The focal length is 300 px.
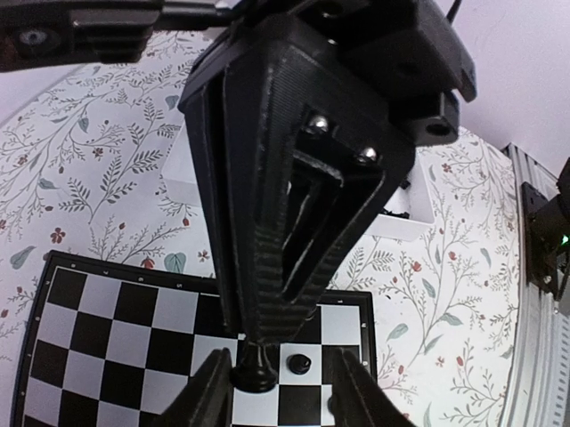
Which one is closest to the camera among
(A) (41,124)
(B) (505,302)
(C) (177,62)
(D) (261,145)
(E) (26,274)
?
(D) (261,145)

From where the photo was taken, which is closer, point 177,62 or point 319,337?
point 319,337

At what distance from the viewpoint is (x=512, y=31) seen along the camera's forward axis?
1.119 feet

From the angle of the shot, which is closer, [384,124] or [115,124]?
[384,124]

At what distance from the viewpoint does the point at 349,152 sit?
0.084 metres

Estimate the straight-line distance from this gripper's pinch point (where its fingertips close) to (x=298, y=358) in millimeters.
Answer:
122

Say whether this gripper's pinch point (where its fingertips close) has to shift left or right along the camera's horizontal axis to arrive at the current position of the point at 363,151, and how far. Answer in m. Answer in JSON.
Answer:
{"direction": "right", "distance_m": 0.023}

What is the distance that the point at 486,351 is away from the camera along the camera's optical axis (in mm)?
243

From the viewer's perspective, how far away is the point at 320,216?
0.097m

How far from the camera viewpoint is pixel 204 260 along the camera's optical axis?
0.827ft

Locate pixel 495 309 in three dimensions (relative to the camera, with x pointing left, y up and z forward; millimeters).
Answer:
(-240, -113, 272)

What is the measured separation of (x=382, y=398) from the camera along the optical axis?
62mm

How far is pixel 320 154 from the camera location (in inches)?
3.53

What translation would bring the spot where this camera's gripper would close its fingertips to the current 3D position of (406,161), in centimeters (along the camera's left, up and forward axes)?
(-4.1, 6.8, 0.2)

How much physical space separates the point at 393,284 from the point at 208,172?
0.236 meters

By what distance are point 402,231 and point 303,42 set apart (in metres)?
0.258

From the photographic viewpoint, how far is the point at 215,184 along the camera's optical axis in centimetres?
8.9

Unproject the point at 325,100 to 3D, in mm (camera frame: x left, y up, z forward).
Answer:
(-11, 27, 71)

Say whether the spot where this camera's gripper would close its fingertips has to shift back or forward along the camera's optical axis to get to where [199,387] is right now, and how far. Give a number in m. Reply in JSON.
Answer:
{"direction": "back", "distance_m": 0.025}

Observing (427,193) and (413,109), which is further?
(427,193)

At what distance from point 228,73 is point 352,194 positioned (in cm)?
5.3

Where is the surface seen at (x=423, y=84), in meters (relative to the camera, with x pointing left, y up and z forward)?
(-0.039, 0.035, 0.074)

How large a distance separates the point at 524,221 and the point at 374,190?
43.4 cm

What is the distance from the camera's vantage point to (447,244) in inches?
12.16

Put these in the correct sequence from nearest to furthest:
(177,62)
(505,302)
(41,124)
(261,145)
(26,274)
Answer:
(261,145) → (26,274) → (505,302) → (41,124) → (177,62)

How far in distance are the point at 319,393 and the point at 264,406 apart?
0.041 metres

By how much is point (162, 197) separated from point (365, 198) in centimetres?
23.3
